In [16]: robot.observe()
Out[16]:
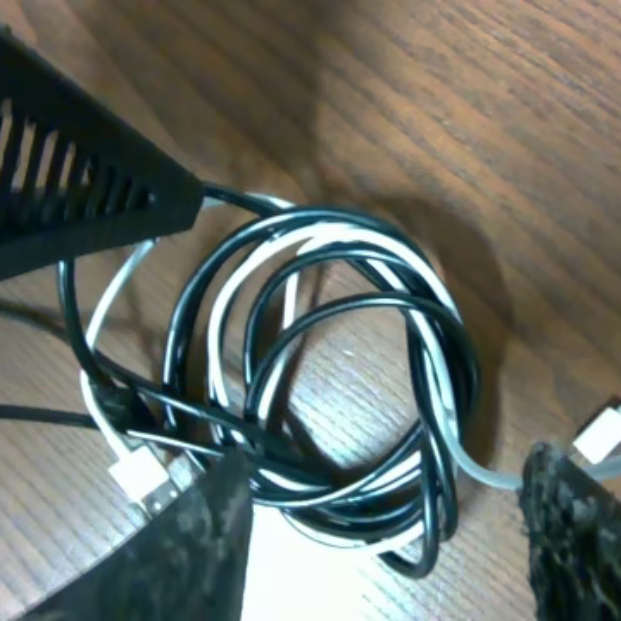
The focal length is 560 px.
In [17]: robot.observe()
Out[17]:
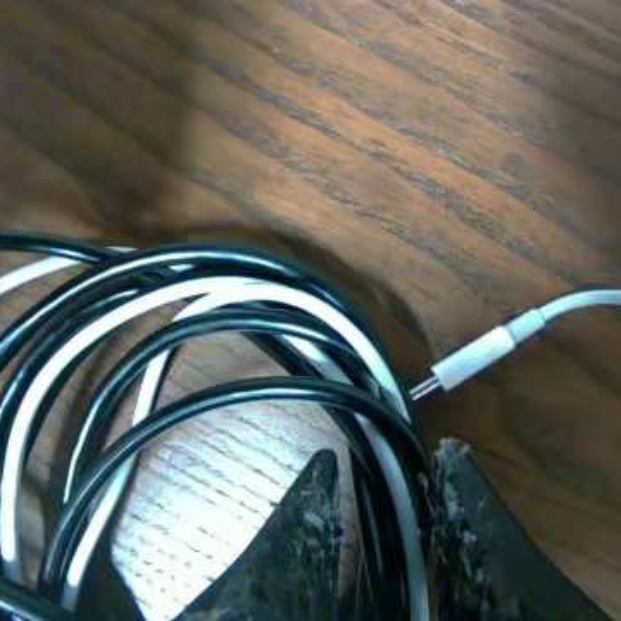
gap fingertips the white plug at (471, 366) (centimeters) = 3.8
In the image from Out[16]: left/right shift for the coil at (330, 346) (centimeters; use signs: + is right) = -1.7
